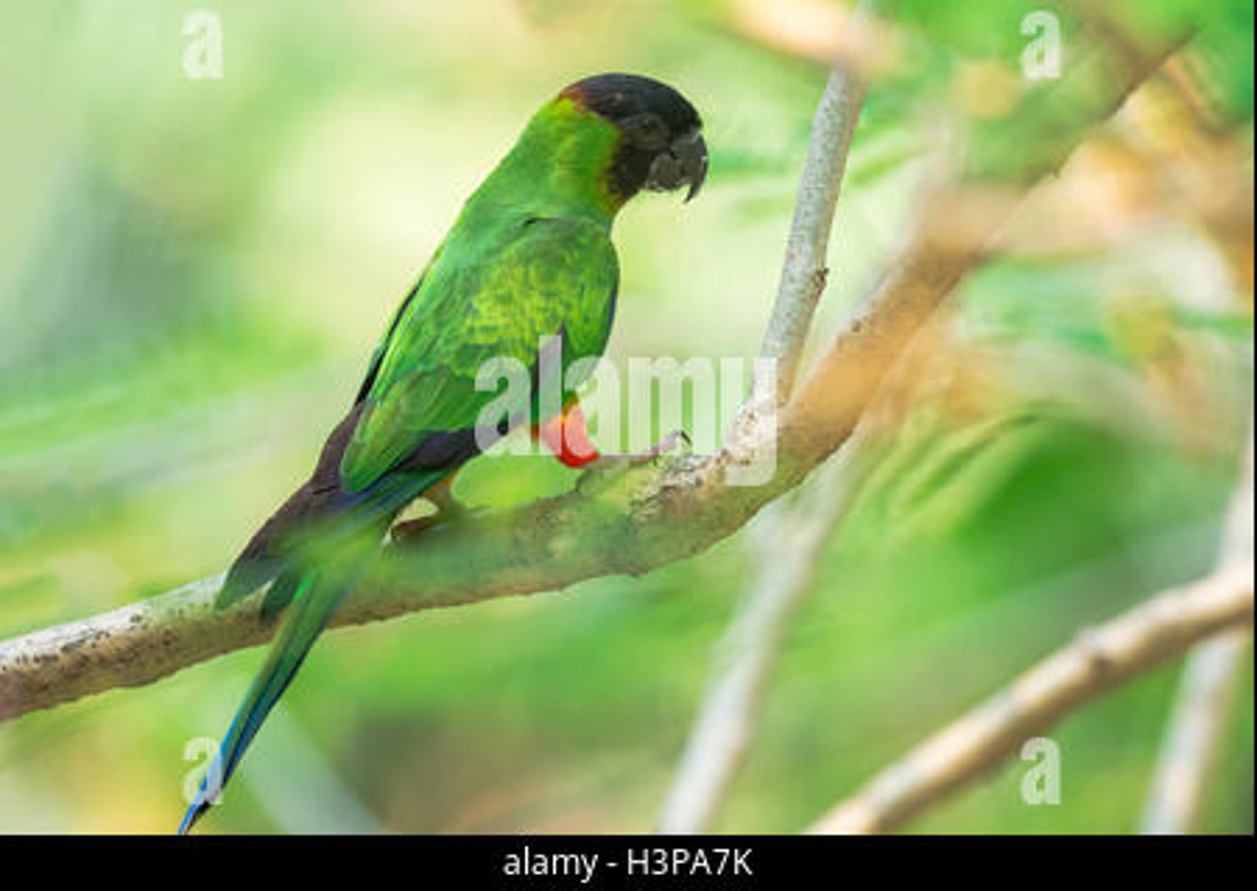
- Along its longest axis, how long is the green parrot at (448, 344)?
a. 29.5 cm
b. 64.2 cm
- a.
- I'd like to know the width of the green parrot at (448, 344).
a. 4.1 cm
b. 33.7 cm
c. 8.3 cm
d. 16.7 cm
- c.
- How far does the camera sit from the green parrot at (448, 344)?
a. 146.9 cm
b. 291.6 cm
c. 37.3 cm
d. 74.0 cm
- d.
